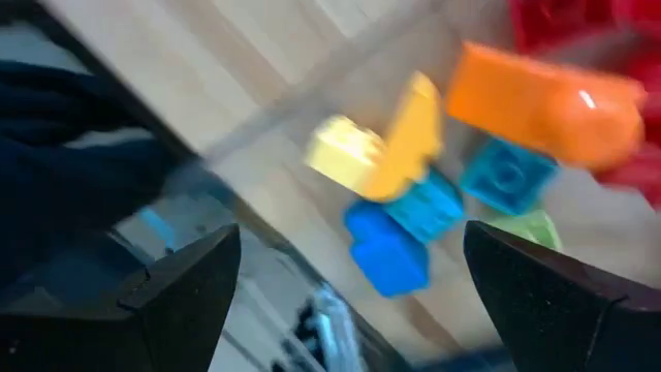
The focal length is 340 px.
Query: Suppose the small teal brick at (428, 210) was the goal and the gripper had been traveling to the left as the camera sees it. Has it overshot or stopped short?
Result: overshot
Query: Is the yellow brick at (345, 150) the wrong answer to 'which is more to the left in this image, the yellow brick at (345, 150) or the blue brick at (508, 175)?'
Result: no
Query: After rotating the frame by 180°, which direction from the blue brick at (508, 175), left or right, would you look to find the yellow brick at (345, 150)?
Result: right
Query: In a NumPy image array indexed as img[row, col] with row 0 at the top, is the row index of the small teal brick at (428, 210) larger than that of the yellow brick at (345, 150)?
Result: yes
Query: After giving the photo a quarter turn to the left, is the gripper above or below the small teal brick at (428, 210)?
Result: below
